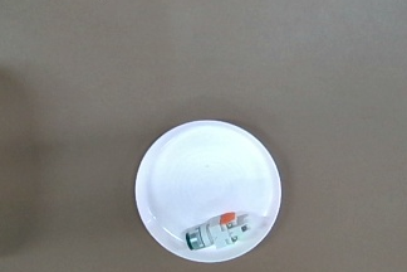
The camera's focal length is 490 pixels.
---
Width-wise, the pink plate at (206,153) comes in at 7.2 inches.
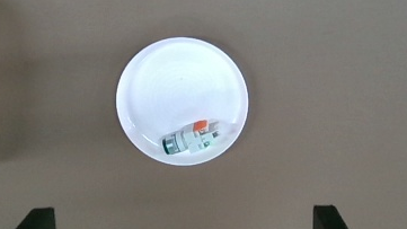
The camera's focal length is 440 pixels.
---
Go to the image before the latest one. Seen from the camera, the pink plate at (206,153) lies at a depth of 24.1 inches.
